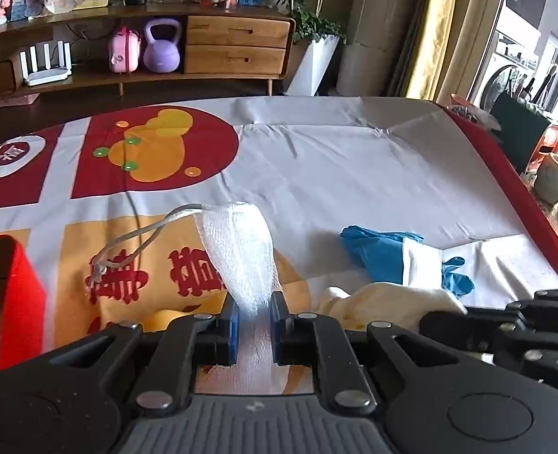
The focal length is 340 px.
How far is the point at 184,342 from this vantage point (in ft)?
0.273

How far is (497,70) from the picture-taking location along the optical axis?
1599mm

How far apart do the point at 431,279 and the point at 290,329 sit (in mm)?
221

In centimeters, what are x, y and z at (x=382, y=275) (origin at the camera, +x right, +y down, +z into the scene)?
(9.3, 4.4, 29.3)

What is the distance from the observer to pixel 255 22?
4.556ft

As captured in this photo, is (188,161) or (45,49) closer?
(188,161)

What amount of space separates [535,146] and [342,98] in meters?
0.418

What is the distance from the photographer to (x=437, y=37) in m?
1.411

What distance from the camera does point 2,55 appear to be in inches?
41.99

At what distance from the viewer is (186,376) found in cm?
6.8

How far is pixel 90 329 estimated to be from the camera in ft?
0.724

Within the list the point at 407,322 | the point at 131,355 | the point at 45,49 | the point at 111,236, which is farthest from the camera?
the point at 45,49

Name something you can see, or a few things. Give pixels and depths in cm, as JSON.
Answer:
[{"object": "wooden sideboard", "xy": [212, 39], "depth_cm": 138.1}, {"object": "table", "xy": [363, 173], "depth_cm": 45.3}, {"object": "white gauze face mask", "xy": [244, 252], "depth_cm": 12.7}]

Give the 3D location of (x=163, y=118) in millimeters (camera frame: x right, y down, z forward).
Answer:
(-172, -164, 471)

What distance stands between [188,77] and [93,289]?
57.57 inches

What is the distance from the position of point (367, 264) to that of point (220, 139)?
0.876 feet

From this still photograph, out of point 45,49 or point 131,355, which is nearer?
point 131,355

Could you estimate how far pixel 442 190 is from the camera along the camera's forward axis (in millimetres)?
466
